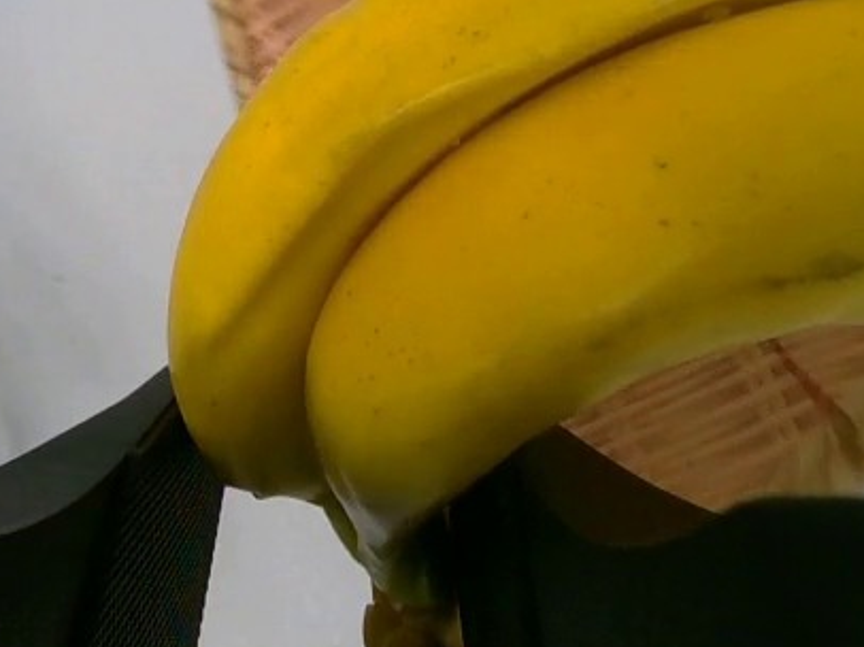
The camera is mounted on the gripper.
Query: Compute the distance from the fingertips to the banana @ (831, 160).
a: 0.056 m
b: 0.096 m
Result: b: 0.096 m
